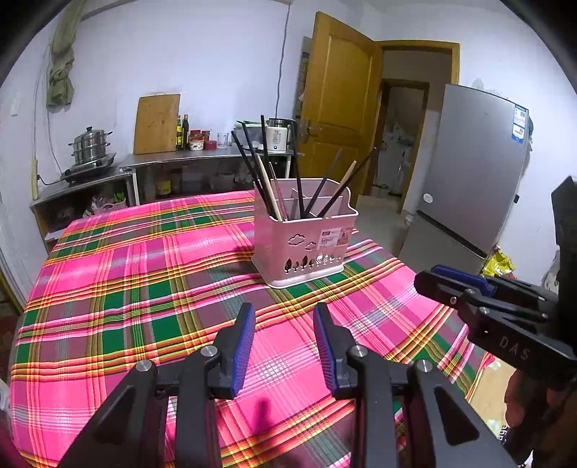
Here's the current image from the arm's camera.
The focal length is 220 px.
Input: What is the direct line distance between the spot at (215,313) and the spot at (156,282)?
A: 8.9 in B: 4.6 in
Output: B
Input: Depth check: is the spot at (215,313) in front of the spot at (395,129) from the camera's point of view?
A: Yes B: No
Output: A
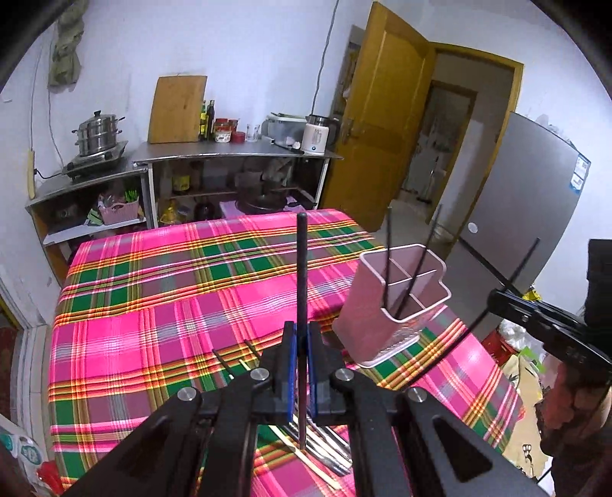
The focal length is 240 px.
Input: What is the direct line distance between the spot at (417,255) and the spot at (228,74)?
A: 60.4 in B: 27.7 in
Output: A
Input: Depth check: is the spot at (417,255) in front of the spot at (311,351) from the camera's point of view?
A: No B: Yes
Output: A
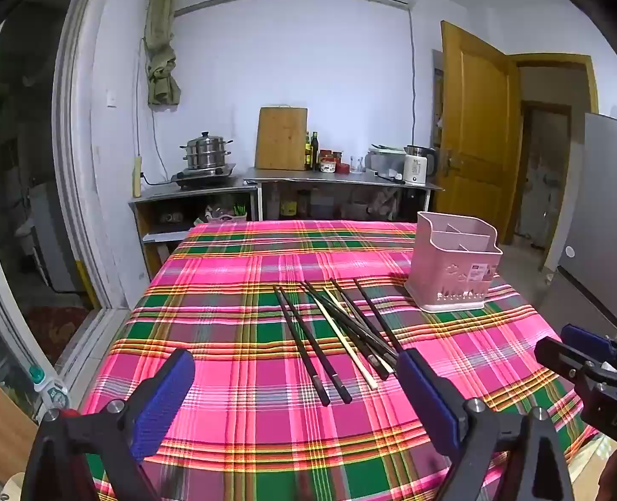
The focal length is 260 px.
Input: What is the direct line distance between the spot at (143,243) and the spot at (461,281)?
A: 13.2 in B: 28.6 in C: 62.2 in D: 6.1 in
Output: C
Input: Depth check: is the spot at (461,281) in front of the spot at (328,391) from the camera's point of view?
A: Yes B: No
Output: B
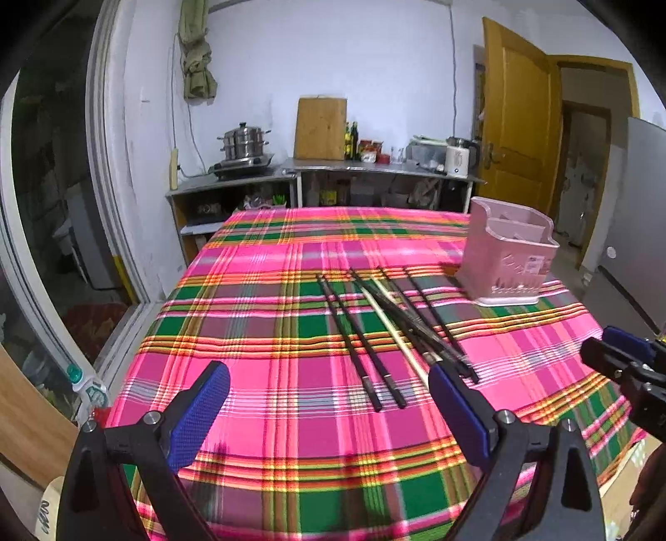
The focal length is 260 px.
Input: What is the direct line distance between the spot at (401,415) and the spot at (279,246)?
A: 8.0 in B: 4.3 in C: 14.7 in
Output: C
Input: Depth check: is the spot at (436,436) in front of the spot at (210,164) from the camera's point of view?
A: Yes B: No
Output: A
